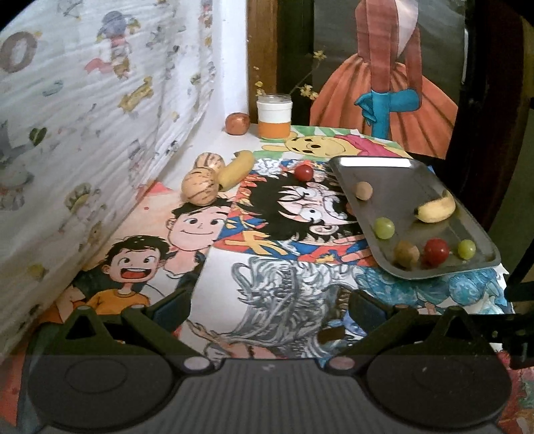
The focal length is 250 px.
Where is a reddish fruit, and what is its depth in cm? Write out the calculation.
Position in the image: (237, 124)
Edge pixels: (224, 124), (250, 124)
Size in pixels = 250 − 224 = 26 px
True size ≈ 6.5 cm
Distance from the camera = focal length × true size ÷ size in pixels = 250 × 6.5 ÷ 26 = 62.5 cm
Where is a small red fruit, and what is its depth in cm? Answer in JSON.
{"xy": [304, 172], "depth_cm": 38.3}
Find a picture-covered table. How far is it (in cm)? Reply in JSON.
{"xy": [214, 277], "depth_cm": 22.0}
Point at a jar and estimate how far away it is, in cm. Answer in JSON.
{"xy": [274, 116], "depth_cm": 53.4}
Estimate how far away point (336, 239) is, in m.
0.280
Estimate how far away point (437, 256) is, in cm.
22.7
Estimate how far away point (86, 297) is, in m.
0.187
